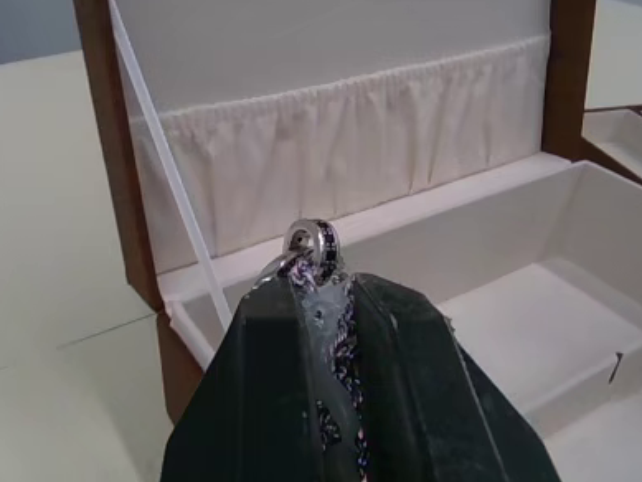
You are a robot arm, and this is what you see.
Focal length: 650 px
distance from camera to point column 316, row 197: 10.7 inches
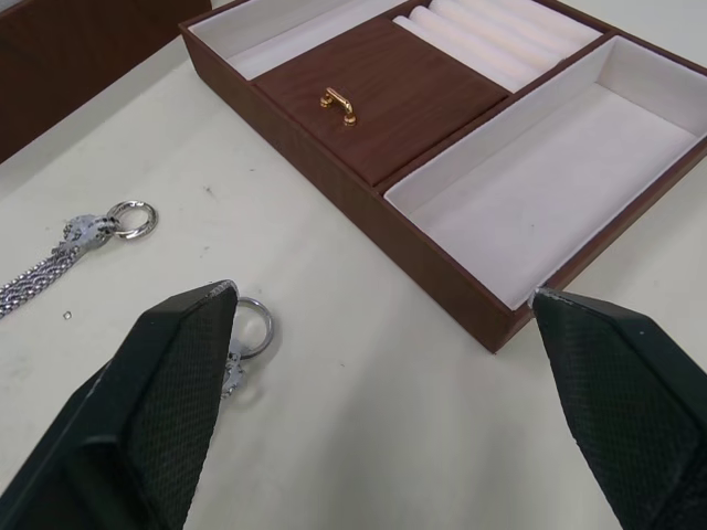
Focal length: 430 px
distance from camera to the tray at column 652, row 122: 7.8 inches
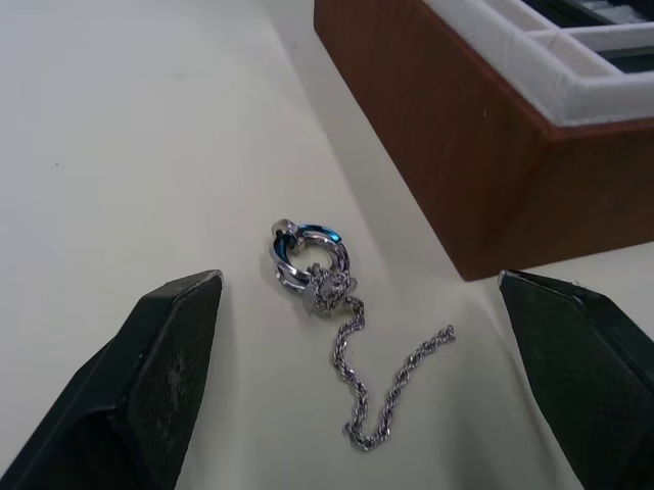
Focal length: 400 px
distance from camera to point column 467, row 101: 4.0 inches
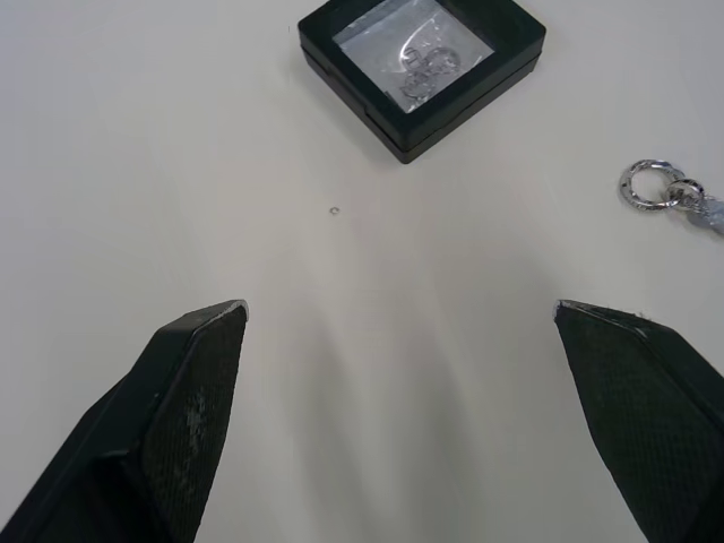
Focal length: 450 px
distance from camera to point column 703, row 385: 2.4 inches
